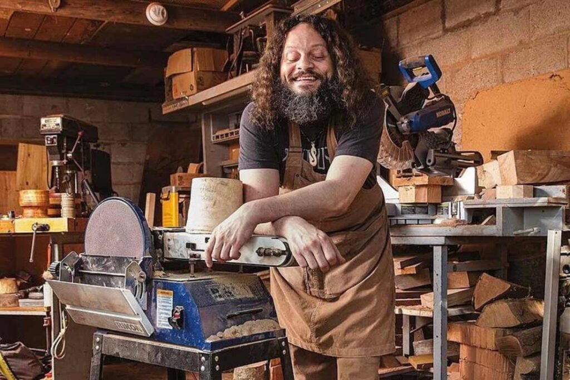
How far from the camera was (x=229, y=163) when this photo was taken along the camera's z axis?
4758mm

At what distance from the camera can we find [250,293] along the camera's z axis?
1.60 metres

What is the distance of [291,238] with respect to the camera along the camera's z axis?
4.75 ft

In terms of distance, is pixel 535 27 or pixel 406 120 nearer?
pixel 406 120

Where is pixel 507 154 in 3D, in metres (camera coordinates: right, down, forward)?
(0.82, -0.13, 2.44)

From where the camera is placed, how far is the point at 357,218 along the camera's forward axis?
1.94 m

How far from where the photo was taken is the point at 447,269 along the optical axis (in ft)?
8.21

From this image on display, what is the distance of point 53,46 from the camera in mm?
5023

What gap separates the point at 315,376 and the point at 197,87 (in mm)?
2907

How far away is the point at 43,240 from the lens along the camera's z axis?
14.0 ft

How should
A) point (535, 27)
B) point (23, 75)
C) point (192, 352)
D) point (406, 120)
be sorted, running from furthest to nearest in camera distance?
point (23, 75)
point (535, 27)
point (406, 120)
point (192, 352)

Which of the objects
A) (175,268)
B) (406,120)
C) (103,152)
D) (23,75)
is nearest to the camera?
(175,268)

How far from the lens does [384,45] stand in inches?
155

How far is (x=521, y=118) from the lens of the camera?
3.08 m

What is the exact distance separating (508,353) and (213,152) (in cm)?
294

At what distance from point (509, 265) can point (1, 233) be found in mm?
2547

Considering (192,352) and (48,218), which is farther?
(48,218)

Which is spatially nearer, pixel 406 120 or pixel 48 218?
pixel 406 120

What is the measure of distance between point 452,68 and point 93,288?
2.46 meters

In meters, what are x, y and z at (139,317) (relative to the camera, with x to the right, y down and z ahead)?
(-0.34, 0.30, 1.56)

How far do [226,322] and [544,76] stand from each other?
7.00 feet

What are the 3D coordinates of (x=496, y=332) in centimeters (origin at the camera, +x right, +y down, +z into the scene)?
(81, 55, 254)

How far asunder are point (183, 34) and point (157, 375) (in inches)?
99.9
